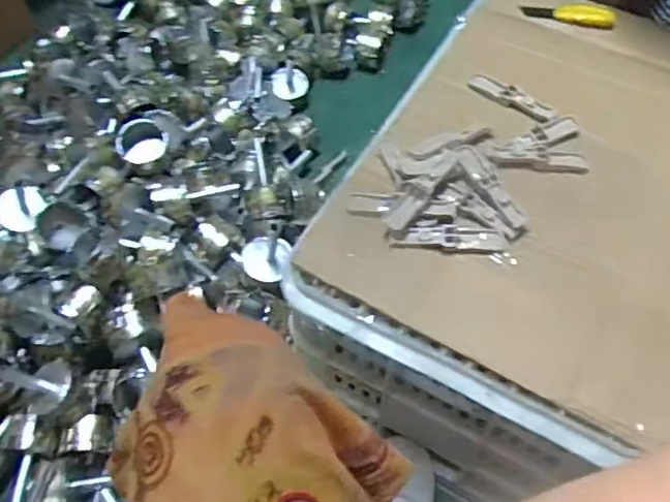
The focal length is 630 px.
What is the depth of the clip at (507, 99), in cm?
65.4
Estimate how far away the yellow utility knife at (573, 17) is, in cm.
72.3
